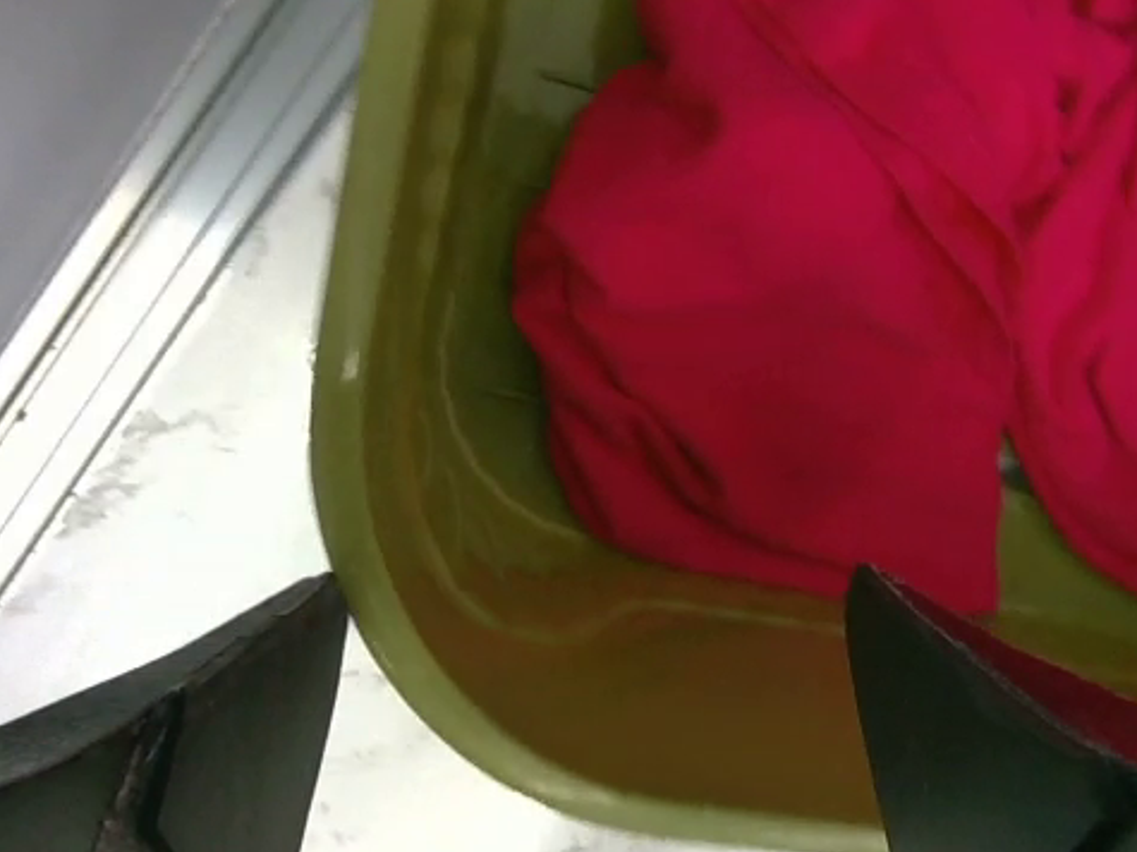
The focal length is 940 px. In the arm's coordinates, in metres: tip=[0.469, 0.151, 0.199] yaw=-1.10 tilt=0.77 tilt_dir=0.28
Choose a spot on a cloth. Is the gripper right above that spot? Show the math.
Cloth: pixel (949, 178)
Spot straight below the gripper: (509, 478)
Error right in the image ≈ 0.123 m
Error up in the image ≈ 0.089 m
Image right, in the arm's axes = (cos(yaw), sin(yaw)) = (cos(-1.10), sin(-1.10)) = (0.454, -0.891)
Image up, in the arm's axes = (-sin(yaw), cos(yaw)) = (0.891, 0.454)
Move = error right · image right + error up · image up = 0.123 · (0.454, -0.891) + 0.089 · (0.891, 0.454) = (0.135, -0.069) m
New position = tip + move = (0.469, 0.151) + (0.135, -0.069) = (0.604, 0.082) m
Distance to move = √(0.135² + (-0.069)²) = 0.152 m
Lined up (within 0.02 m)? 0.152 ≥ 0.02, so no
